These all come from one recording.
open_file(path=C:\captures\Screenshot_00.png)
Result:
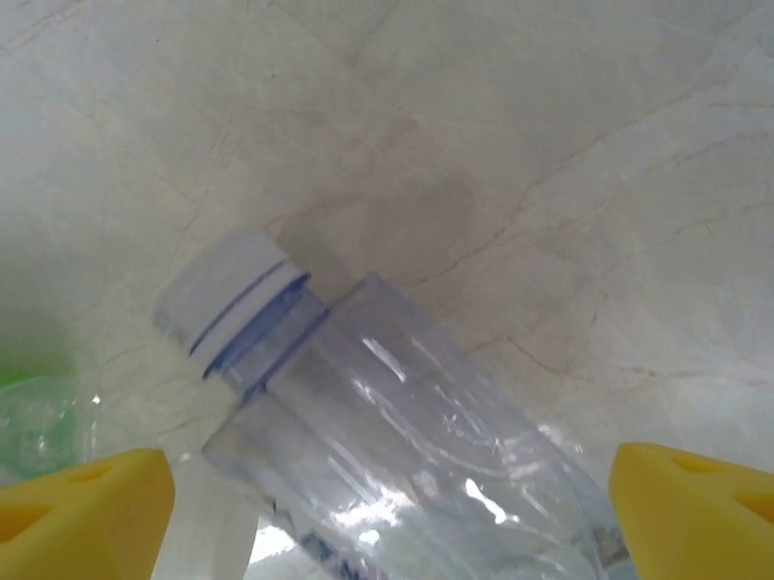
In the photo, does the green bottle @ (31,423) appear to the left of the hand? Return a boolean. True
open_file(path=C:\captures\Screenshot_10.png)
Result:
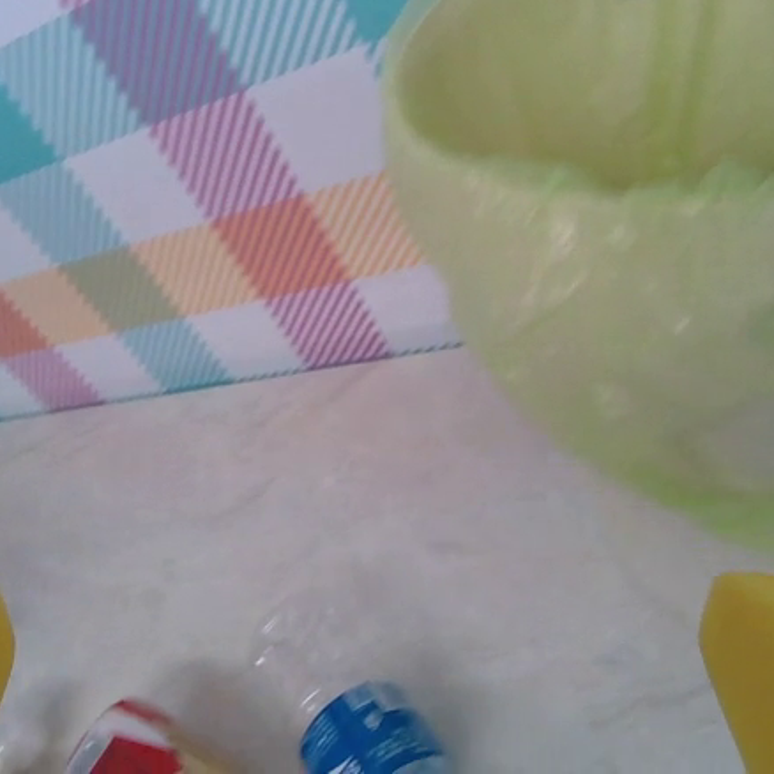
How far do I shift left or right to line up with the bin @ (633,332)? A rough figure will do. 7 centimetres to the right
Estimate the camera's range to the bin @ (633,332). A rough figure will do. Approximately 16 centimetres
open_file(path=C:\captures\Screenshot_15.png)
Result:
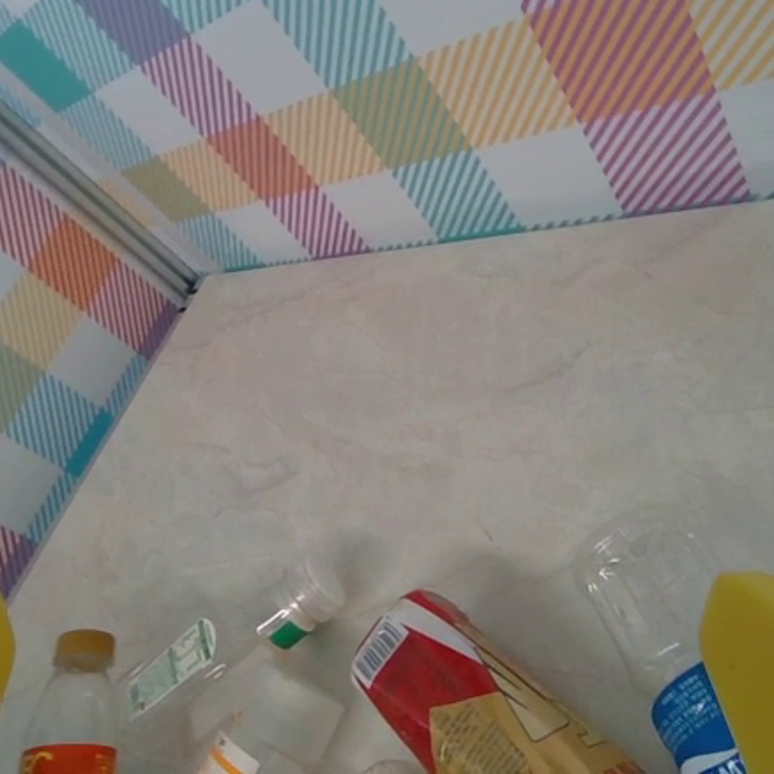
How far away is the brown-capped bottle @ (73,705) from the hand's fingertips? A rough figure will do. Approximately 44 centimetres
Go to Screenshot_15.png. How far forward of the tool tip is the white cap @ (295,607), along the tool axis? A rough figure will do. Approximately 25 centimetres
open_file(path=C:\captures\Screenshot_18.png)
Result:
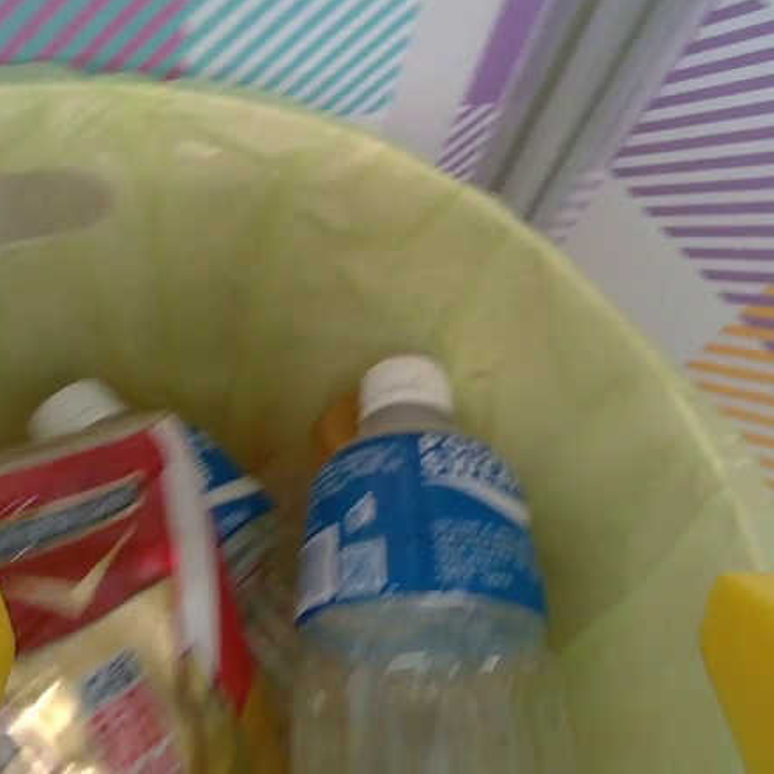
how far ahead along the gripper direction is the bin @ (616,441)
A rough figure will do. Approximately 9 centimetres
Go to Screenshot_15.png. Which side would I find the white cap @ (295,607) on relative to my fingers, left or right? Left
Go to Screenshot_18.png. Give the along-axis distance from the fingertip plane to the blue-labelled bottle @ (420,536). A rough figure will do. Approximately 7 centimetres
